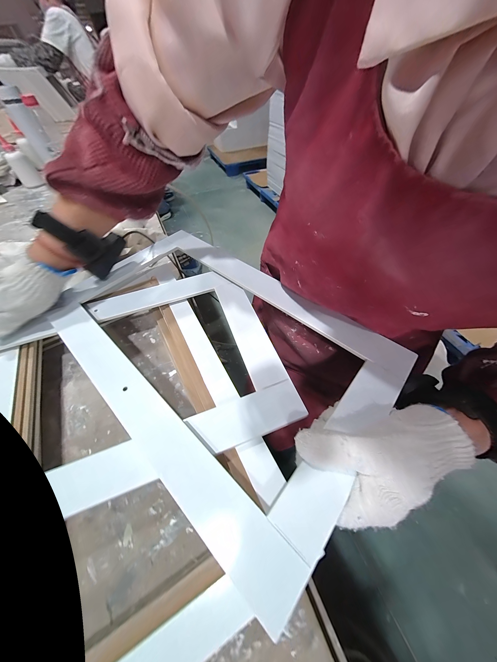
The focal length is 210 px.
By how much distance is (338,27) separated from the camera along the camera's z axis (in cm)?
10.8

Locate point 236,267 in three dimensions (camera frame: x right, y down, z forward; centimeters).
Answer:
(-1.8, -10.1, 33.3)

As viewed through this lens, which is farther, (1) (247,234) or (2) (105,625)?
(1) (247,234)

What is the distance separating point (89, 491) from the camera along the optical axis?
0.181 m

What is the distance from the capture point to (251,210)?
2260 mm

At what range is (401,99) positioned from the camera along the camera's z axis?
95mm

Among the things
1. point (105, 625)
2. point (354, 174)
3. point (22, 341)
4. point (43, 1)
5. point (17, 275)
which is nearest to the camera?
point (354, 174)

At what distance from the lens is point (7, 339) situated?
0.277m

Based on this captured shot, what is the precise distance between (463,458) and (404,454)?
0.052 meters

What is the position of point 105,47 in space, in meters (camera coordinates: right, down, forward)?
(-0.121, -0.239, 0.177)

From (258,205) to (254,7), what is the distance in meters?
2.468

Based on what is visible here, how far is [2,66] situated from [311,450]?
2600mm

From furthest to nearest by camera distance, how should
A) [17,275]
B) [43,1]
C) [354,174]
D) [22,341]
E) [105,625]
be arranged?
[43,1] → [22,341] → [17,275] → [105,625] → [354,174]

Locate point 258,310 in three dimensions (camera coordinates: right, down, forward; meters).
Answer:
(0.022, -0.047, 0.479)

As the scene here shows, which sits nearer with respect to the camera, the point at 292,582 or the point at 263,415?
the point at 292,582

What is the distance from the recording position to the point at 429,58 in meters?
0.086

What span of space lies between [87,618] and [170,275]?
0.395 metres

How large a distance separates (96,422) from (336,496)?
28.9 cm

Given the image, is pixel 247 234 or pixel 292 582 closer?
pixel 292 582

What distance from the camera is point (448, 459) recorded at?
0.522 ft

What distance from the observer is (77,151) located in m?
0.209

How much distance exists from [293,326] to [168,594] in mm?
289

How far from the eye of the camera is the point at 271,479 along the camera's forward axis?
192mm
